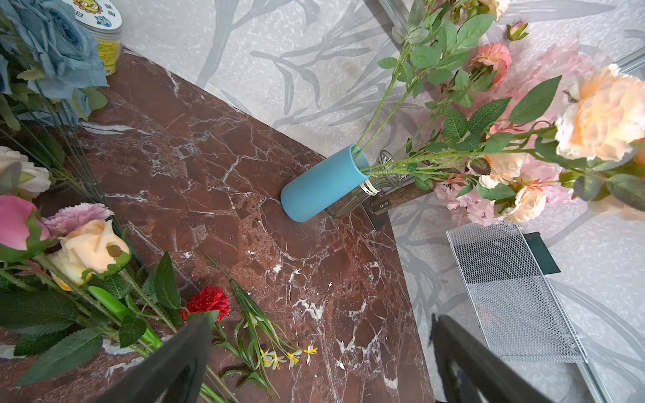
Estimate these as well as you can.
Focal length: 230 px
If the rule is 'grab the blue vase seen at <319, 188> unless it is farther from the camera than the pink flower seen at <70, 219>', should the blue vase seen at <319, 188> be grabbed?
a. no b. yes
a. no
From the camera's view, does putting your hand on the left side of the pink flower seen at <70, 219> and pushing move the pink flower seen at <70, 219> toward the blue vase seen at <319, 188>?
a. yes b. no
a. yes
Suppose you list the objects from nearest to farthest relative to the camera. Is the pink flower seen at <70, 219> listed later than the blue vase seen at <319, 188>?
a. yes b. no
b. no
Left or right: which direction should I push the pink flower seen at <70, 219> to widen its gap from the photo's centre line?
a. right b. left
b. left
